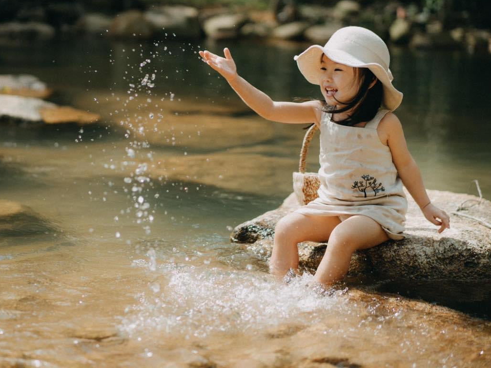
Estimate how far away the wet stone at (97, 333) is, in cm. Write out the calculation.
Edge pixels: (71, 334), (117, 334)
Real size: about 17.3 cm
Apparent size = 117 - 71 = 46 px
Focal length: about 670 px
Distance = focal length * real size / apparent size = 670 * 17.3 / 46 = 252.0 cm
